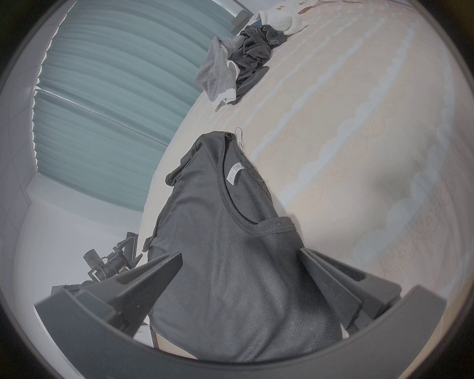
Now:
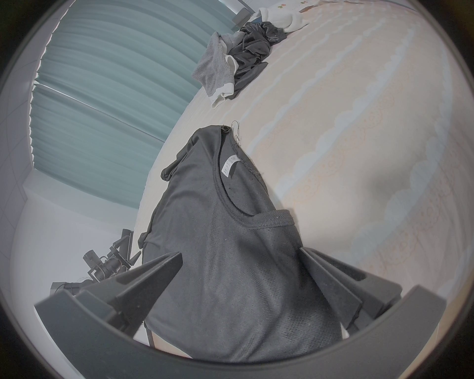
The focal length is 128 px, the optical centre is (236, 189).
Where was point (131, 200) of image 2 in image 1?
[135, 204]
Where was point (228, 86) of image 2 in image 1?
[231, 92]
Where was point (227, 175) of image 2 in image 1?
[232, 182]
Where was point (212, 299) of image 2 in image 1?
[218, 303]
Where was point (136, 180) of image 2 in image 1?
[140, 184]
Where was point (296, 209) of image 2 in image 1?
[298, 216]
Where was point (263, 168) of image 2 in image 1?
[267, 176]
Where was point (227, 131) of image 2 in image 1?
[230, 138]
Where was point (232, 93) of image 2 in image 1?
[234, 99]
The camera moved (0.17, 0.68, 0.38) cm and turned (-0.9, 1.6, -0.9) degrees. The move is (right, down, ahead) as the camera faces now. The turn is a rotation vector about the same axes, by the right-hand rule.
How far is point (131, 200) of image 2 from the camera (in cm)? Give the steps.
In image 1: (135, 204)
Lens distortion: too large to triangulate
Depth ≈ 201.5 cm
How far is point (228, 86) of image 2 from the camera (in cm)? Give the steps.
In image 1: (231, 92)
Lens distortion: too large to triangulate
Depth ≈ 24.8 cm
